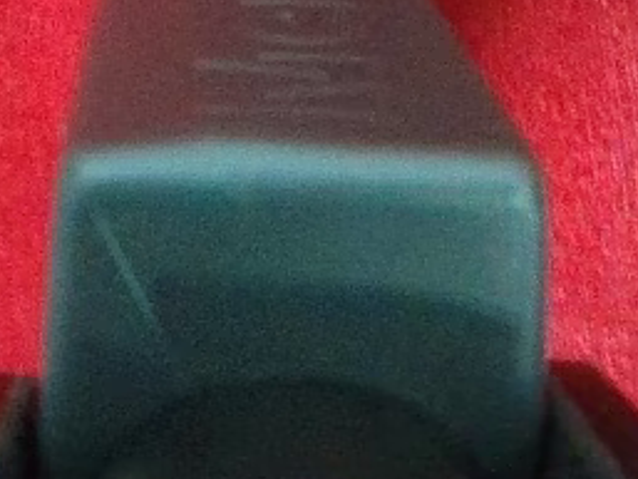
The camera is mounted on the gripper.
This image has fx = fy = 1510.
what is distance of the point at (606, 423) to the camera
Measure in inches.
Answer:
4.2
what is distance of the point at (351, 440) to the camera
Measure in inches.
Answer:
4.0
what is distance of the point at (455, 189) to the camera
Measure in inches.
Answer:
4.2
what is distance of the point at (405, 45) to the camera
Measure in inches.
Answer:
5.3
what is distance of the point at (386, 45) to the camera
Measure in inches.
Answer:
5.3
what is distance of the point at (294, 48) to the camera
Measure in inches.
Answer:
5.2
